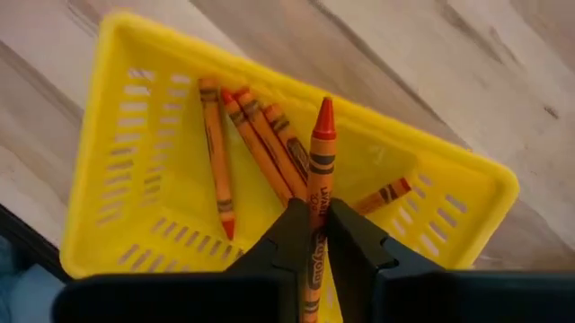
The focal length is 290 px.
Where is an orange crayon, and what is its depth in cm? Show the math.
Position in the image: (207, 84)
Edges: (206, 78), (228, 238)
Size in pixels = sqrt((228 - 206)**2 + (238 - 78)**2) = 162 px
Real size ~ 9.0 cm
Depth = focal length * real size / size in pixels = 290 * 9.0 / 162 = 16.1 cm
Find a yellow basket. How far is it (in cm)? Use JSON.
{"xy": [145, 227], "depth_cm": 15.8}
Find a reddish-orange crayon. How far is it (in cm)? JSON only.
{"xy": [396, 188], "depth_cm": 14.6}
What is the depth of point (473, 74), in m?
0.143
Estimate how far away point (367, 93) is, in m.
0.150
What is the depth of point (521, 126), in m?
0.146
